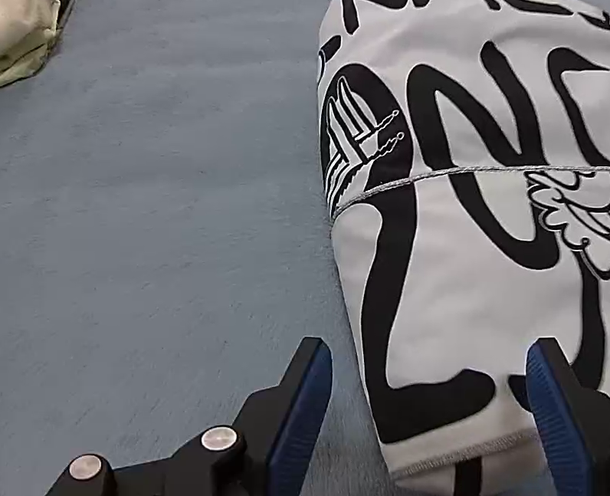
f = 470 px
**Question:** From where the camera sits, does the spot at (x=432, y=459) lie nearer than the spot at (x=259, y=70)? Return a boolean.
**Answer:** true

**Question:** Find the blue bed cover and give the pixel. It may not be in the frame, in which case answer "None".
**Answer:** (x=119, y=211)

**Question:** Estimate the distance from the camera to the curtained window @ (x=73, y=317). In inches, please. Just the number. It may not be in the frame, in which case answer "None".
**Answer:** None

**Question:** What's the z-distance of the spot at (x=291, y=83) from the camera? In inches, please. Just the number.
**Answer:** 12.3

